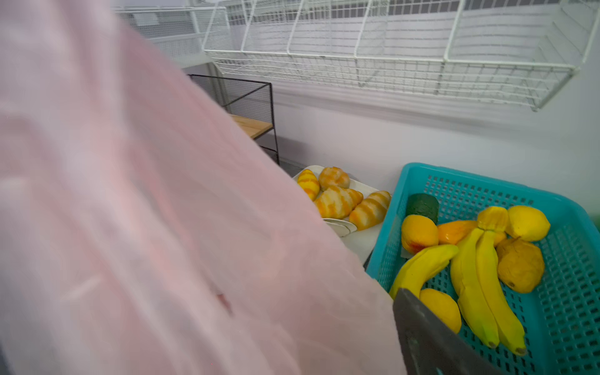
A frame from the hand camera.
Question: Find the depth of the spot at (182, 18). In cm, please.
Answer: It's 56.8cm away.

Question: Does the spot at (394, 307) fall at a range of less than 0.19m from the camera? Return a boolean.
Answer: True

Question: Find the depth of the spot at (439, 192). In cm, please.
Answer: That's 43.6cm.

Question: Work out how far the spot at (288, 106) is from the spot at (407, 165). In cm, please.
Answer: 36.0cm or so.

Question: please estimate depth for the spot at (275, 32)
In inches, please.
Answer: 20.0in or so.

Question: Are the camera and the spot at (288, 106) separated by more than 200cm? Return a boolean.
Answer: False

